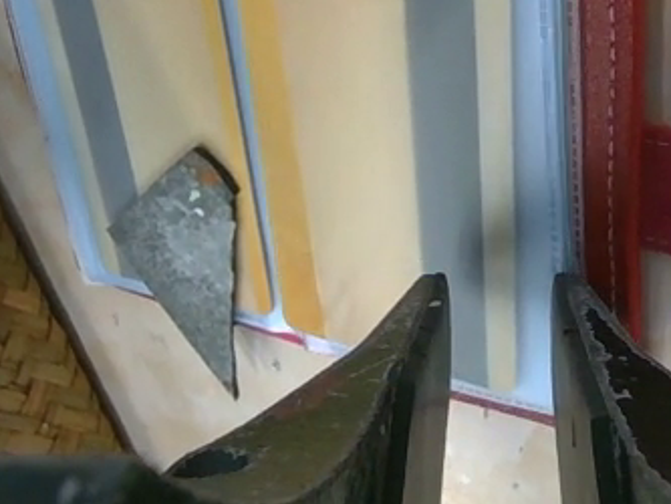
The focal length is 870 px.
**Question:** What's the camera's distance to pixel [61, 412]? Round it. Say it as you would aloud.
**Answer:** twenty-seven centimetres

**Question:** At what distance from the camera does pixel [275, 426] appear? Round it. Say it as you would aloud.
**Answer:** nine centimetres

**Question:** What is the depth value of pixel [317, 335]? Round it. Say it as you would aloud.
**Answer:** nineteen centimetres

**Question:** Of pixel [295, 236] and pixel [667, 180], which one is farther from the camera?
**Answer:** pixel [295, 236]

